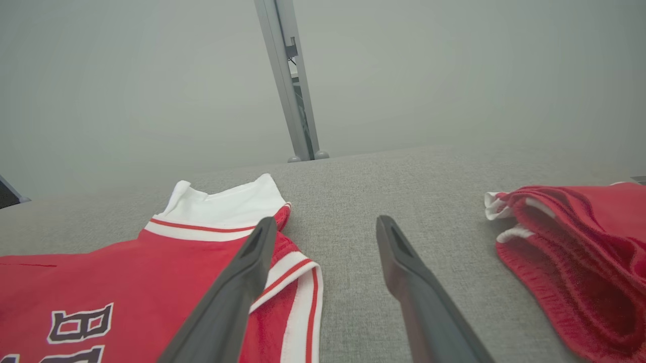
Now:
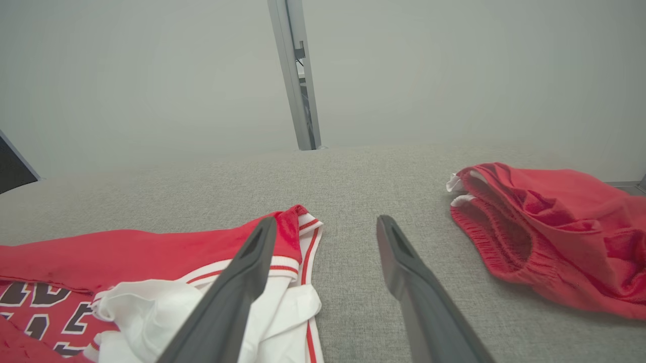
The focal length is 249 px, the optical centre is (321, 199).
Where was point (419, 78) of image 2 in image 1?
[424, 73]
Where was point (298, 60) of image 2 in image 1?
[290, 59]
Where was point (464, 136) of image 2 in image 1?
[474, 134]
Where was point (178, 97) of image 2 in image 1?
[160, 103]
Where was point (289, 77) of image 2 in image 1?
[281, 77]
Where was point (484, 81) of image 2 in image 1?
[496, 74]
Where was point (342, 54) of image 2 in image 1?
[338, 49]
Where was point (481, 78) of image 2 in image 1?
[493, 70]
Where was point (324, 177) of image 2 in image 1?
[326, 199]
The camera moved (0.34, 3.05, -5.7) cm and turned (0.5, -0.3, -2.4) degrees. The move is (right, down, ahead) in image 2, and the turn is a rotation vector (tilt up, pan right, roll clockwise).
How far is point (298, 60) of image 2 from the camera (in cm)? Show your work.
In image 1: (290, 59)
Lens distortion: small
With the camera's turn undone = (290, 59) rotated by (-0.5, 0.3, 2.4) degrees = (297, 61)
Shift in x = 297 - 298 = -1 px, too small to triangulate
Depth ≈ 60.5 cm
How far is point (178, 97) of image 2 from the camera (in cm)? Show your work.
In image 1: (160, 103)
Lens distortion: small
With the camera's turn undone = (160, 103) rotated by (-0.5, 0.3, 2.4) degrees = (166, 99)
Shift in x = 166 - 178 = -12 px
Pixels from centre = 166 - 321 = -155 px
Depth = (focal length · move right - pixels from centre · move ahead) / shift = (249 · 0.34 - (-155) · (-5.7)) / (-12) = (84.66 - 883.5) / (-12) = -798.84 / (-12) = 66.6 cm
